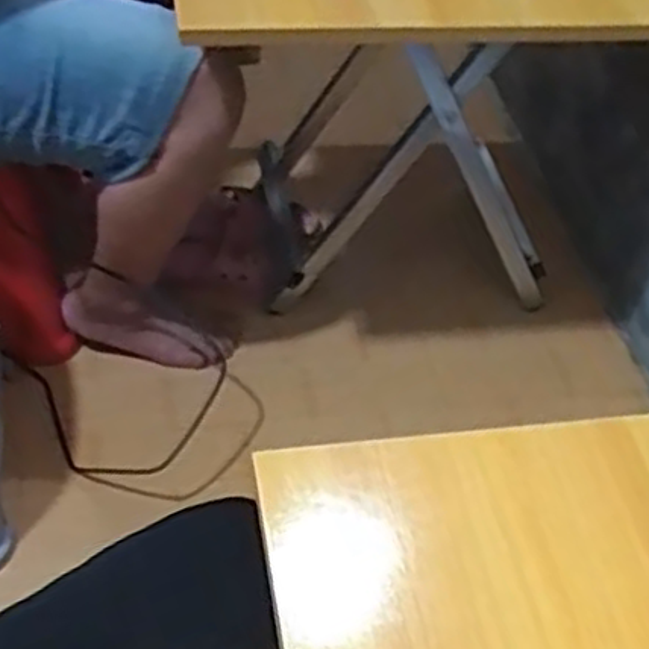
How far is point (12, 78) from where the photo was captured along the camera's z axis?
856mm

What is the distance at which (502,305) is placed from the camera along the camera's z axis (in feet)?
4.346

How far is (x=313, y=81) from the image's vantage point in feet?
4.095

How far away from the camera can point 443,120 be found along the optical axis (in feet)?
3.594

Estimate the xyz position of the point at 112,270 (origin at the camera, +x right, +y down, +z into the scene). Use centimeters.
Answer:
(-23.4, -5.9, 105.8)

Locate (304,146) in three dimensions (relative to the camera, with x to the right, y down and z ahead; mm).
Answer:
(-29, -250, 1350)

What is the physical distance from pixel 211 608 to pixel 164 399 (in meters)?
0.635

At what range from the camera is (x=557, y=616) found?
16.33 inches

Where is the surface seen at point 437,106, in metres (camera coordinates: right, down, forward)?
(0.127, -0.244, 1.081)

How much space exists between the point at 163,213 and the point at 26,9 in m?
0.225

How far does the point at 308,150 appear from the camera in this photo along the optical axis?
4.489ft

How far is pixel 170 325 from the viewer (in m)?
1.137

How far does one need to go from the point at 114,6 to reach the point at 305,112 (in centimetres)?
46.7

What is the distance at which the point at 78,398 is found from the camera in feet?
3.621

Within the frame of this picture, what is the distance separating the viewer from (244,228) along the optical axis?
4.155 ft
